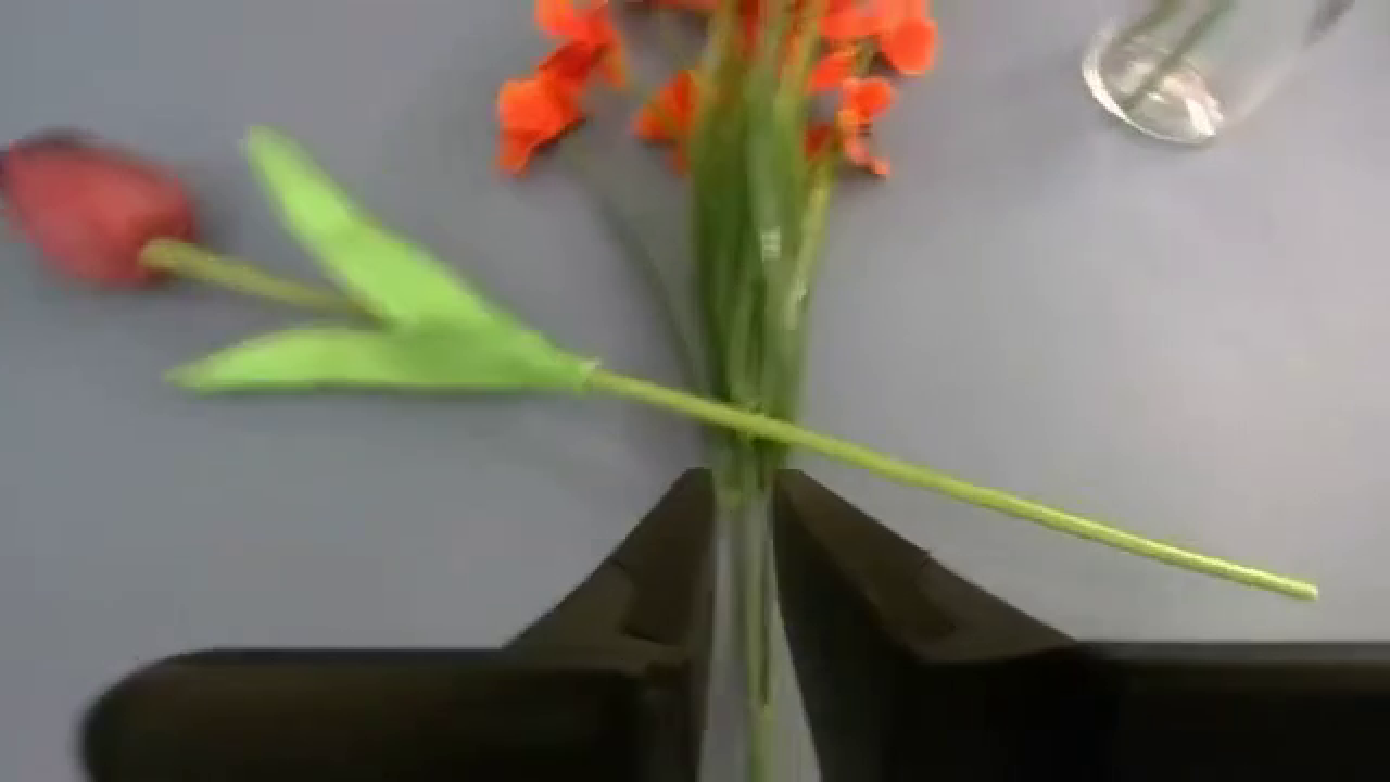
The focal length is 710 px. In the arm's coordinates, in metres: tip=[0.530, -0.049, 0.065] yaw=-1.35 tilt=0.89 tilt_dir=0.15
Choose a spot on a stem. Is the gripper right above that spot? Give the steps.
Stem: at (177, 257)
Spot straight below the gripper: (713, 601)
Gap right in the image ≈ -0.138 m
Gap up in the image ≈ 0.078 m
Image right, in the arm's axes = (cos(yaw), sin(yaw)) = (cos(-1.35), sin(-1.35)) = (0.219, -0.976)
Image up, in the arm's axes = (-sin(yaw), cos(yaw)) = (0.976, 0.219)
Move = gap right × image right + gap up × image up = -0.138 × (0.219, -0.976) + 0.078 × (0.976, 0.219) = (0.046, 0.152) m
Goal = tip + move = (0.530, -0.049) + (0.046, 0.152) = (0.576, 0.103) m
Distance to move = √(0.046² + 0.152²) = 0.159 m
Lined up (within 0.02 m)? 0.159 ≥ 0.02, so no
